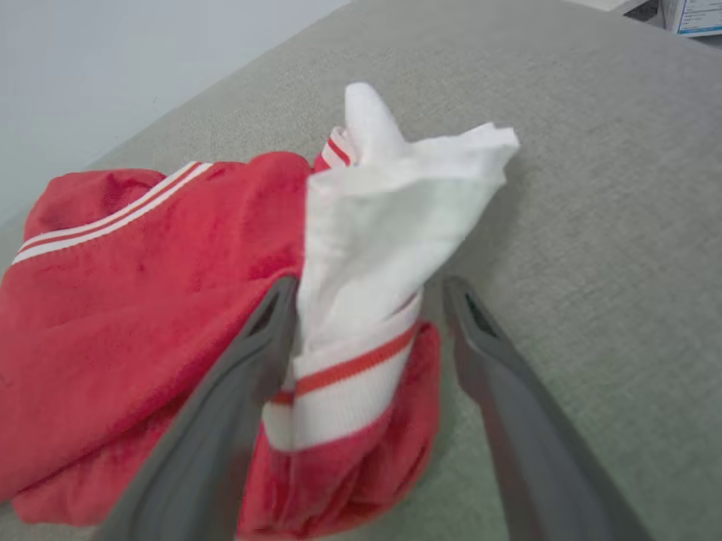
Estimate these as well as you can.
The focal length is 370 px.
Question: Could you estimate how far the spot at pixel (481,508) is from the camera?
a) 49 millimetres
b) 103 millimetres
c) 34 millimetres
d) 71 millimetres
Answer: b) 103 millimetres

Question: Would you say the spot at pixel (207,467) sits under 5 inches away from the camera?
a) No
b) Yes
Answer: b) Yes

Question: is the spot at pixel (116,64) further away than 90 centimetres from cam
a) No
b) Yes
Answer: a) No

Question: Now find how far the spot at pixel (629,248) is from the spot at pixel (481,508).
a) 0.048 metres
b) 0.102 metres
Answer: b) 0.102 metres

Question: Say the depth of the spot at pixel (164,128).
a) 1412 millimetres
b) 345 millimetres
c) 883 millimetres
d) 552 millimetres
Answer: b) 345 millimetres

